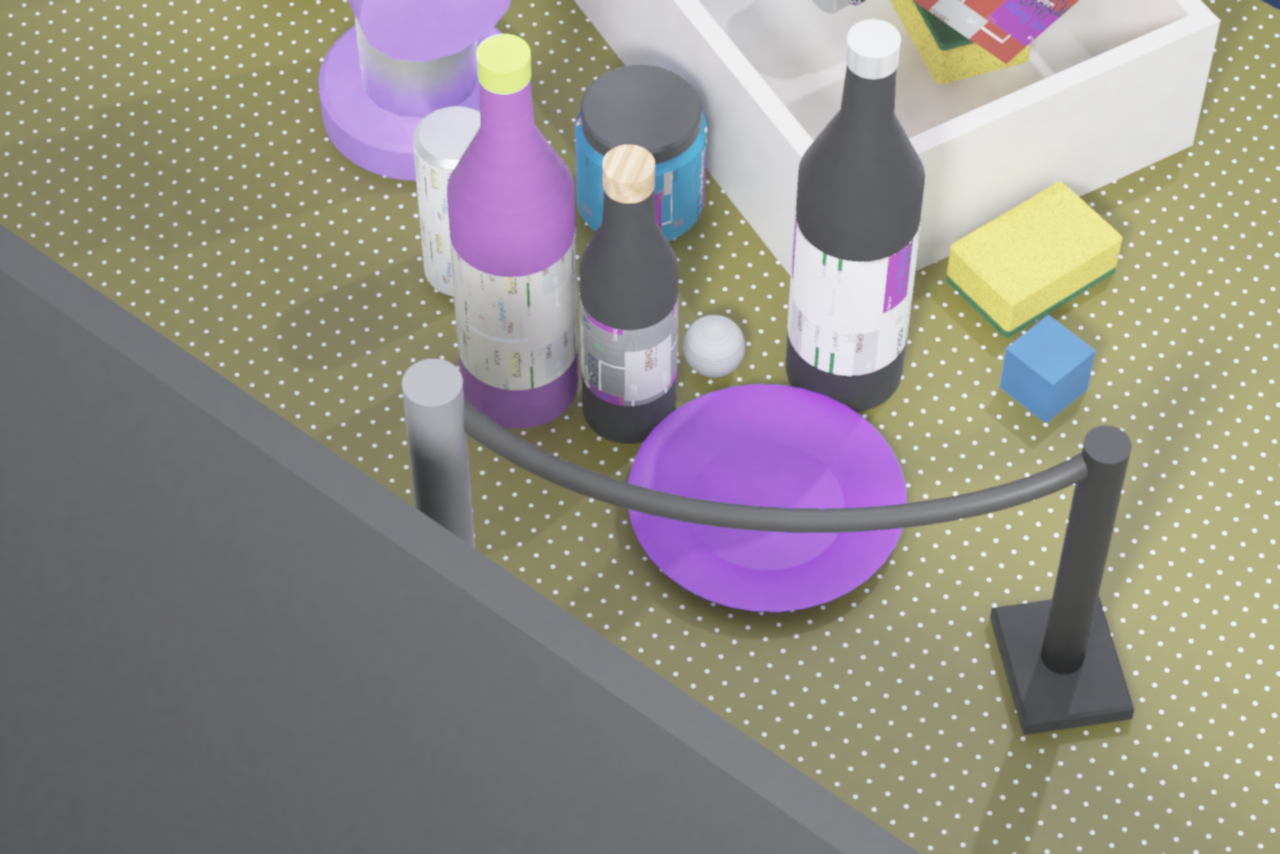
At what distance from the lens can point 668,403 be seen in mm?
1875

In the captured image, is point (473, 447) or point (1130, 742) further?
point (473, 447)

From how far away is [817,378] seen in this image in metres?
1.882

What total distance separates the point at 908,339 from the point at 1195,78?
26.5cm

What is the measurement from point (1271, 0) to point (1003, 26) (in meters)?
0.430

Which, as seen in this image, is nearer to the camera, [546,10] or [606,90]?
[606,90]

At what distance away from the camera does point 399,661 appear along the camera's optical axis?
4.677 ft

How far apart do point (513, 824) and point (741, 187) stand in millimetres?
642

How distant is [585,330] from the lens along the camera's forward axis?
1821 mm

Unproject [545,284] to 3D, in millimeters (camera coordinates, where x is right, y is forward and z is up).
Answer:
(-57, 1789, 86)

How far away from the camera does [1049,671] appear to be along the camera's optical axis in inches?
69.62

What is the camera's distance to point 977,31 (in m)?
1.983

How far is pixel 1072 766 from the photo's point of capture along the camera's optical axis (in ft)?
5.731

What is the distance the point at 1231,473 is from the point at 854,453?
0.780 ft

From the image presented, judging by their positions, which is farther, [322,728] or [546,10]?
[546,10]

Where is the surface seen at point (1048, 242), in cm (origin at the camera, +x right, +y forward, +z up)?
(26.6, 194.0, 12.0)

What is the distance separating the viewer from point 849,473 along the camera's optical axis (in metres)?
1.864
